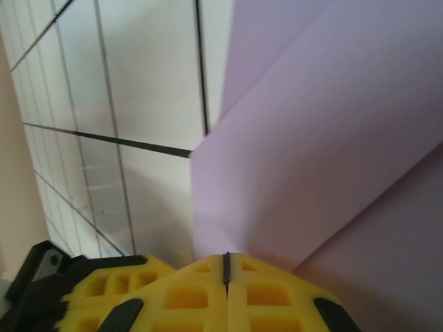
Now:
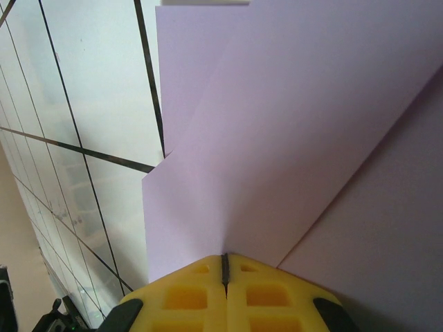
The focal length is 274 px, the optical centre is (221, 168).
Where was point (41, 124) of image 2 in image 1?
[76, 118]
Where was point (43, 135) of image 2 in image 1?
[76, 129]
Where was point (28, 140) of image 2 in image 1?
[59, 136]
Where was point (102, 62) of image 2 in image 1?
[154, 55]
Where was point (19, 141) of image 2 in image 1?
[47, 137]
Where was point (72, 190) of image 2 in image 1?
[99, 182]
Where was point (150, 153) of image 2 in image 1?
[191, 139]
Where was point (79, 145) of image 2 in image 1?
[114, 135]
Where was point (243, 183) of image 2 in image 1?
[287, 162]
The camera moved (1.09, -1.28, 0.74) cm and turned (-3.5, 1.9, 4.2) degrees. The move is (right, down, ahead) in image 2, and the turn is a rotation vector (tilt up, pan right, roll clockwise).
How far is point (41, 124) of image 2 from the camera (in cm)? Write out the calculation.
In image 1: (76, 118)
Lens distortion: small
Corrected for the turn = (76, 118) rotated by (3.5, -1.9, -4.2) degrees = (58, 111)
Parallax in x = 58 - 41 = 17 px
Pixels from centre = 58 - 221 = -163 px
Depth = (focal length * move right - pixels from centre * move ahead) / parallax = (274 * 1.09 - (-163) * 0.74) / 17 = (298.66 - (-120.62)) / 17 = 419.28 / 17 = 24.7 cm
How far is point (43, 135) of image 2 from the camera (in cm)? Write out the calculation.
In image 1: (76, 129)
Lens distortion: small
Corrected for the turn = (76, 129) rotated by (3.5, -1.9, -4.2) degrees = (60, 122)
Parallax in x = 60 - 43 = 17 px
Pixels from centre = 60 - 221 = -161 px
Depth = (focal length * move right - pixels from centre * move ahead) / parallax = (274 * 1.09 - (-161) * 0.74) / 17 = (298.66 - (-119.14)) / 17 = 417.8 / 17 = 24.6 cm
